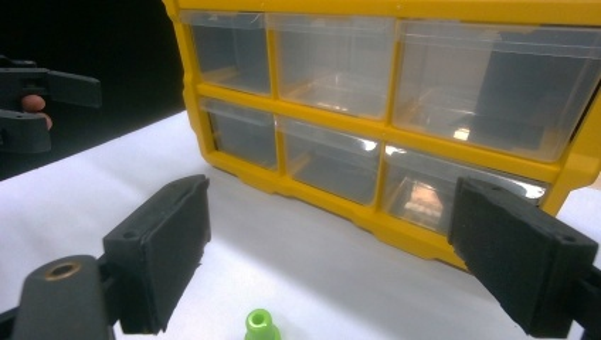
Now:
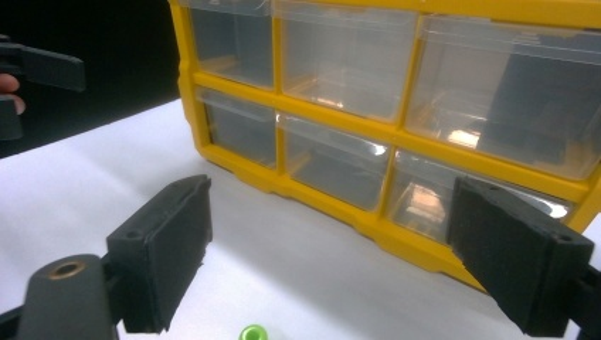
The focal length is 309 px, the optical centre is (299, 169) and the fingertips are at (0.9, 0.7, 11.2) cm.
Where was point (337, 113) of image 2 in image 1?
[330, 114]
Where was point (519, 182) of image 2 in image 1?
[499, 167]
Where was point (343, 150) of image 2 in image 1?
[338, 148]
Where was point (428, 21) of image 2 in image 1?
[405, 25]
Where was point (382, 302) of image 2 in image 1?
[380, 289]
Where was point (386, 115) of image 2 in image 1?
[375, 113]
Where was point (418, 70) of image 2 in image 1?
[400, 70]
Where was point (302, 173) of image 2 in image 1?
[303, 173]
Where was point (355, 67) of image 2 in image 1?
[347, 71]
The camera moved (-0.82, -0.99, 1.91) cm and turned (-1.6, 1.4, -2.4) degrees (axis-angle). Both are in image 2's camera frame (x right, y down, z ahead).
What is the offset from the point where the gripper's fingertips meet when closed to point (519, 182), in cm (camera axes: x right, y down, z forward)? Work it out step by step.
Same point in image 1: (499, 167)
Lens distortion: small
Without the rotation = (499, 167) rotated by (1.6, -1.4, 2.4) degrees = (489, 167)
Shift in x = 489 − 519 = -30 px
Pixels from centre = 489 − 299 = 190 px
Depth = (focal length × move right − pixels from centre × move ahead) ÷ shift = (309 × (-0.82) − 190 × 1.91) ÷ (-30) = (-253.38 − 362.9) ÷ (-30) = -616.28 ÷ (-30) = 20.5 cm
Right of the camera = (x − centre x) × depth ÷ focal length = (519 − 299) × 20.5 ÷ 309 = 14.6 cm
Down from the camera = (y − centre y) × depth ÷ focal length = (182 − 169) × 20.5 ÷ 309 = 0.9 cm
Offset = (right, down, depth) − fingertips = (14.6, 0.9, 20.5) − (0.9, 0.7, 11.2) = (13.7, 0.2, 9.3) cm
Between the fingers? no
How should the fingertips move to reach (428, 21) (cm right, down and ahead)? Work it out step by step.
Same point in image 1: (405, 25)
Lens distortion: small
Without the rotation = (405, 25) rotated by (1.6, -1.4, 2.4) degrees = (404, 20)
Shift in x = 404 − 428 = -24 px
Pixels from centre = 404 − 299 = 105 px
Depth = (focal length × move right − pixels from centre × move ahead) ÷ shift = (309 × (-0.82) − 105 × 1.91) ÷ (-24) = (-253.38 − 200.55) ÷ (-24) = -453.93 ÷ (-24) = 18.9 cm
Right of the camera = (x − centre x) × depth ÷ focal length = (428 − 299) × 18.9 ÷ 309 = 7.9 cm
Down from the camera = (y − centre y) × depth ÷ focal length = (21 − 169) × 18.9 ÷ 309 = -9.1 cm
Offset = (right, down, depth) − fingertips = (7.9, -9.1, 18.9) − (0.9, 0.7, 11.2) = (7.0, -9.8, 7.7) cm
Between the fingers? no
